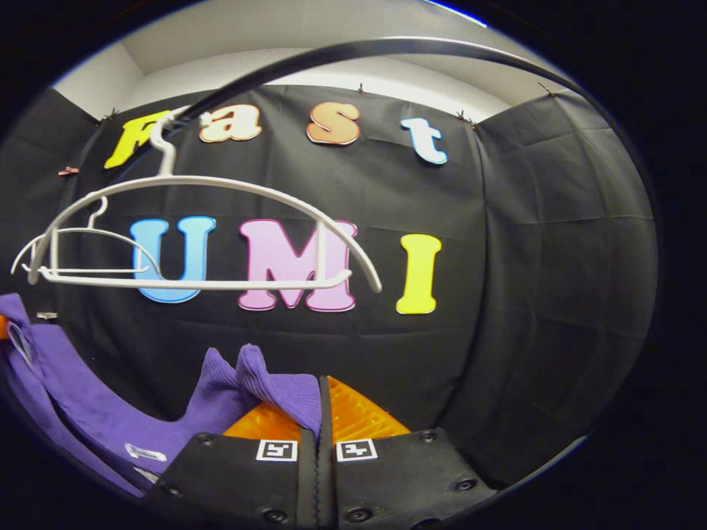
The depth of pixel <244, 247> is 63.6 centimetres.
Seen from the camera, pixel <183, 402> lies at a depth of 53.3 centimetres.
The distance between the camera and pixel <328, 414> comes out to 8.9 centimetres.
